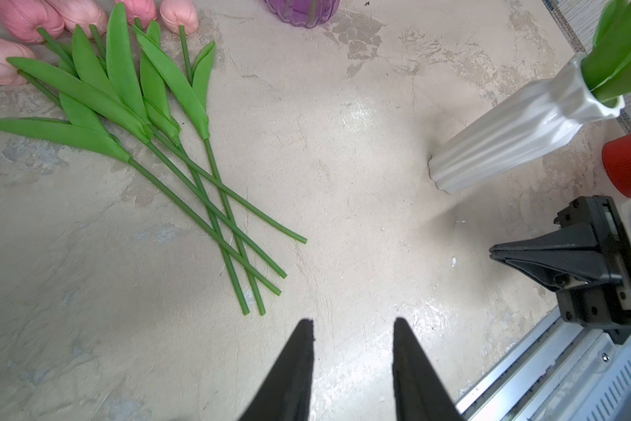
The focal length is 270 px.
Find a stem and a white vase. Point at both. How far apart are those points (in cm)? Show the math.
Stem: pixel (137, 166), depth ≈ 24.5 cm
White vase: pixel (531, 124), depth ≈ 22.5 cm
Difference in the image plane ≈ 34.3 cm
Depth difference = 24.5 - 22.5 = 2.0 cm
Distance = sqrt(difference in the image plane^2 + depth difference^2) = sqrt(34.3^2 + 2.0^2) = 34.4 cm
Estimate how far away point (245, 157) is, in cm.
28.5
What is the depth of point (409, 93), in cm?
38.8
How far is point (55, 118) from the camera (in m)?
0.242
